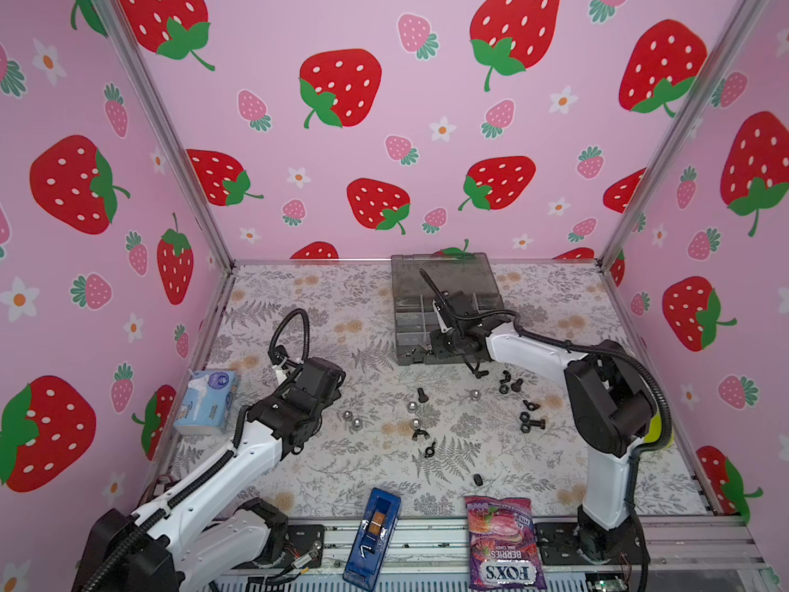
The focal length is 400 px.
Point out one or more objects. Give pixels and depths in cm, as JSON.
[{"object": "purple Fox's candy bag", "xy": [503, 549], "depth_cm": 72.8}, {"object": "blue rectangular plastic box", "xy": [371, 538], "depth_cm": 71.2}, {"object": "blue white tissue pack", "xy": [204, 404], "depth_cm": 86.7}]
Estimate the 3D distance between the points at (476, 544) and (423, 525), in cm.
10.7
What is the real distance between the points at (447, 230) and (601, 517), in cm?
80.4
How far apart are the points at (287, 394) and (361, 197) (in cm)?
64.1
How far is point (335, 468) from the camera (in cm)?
85.2
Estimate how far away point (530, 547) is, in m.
0.727
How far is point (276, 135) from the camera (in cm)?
96.5
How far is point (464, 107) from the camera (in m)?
0.917
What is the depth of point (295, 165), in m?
1.022
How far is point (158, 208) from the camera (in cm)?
77.6
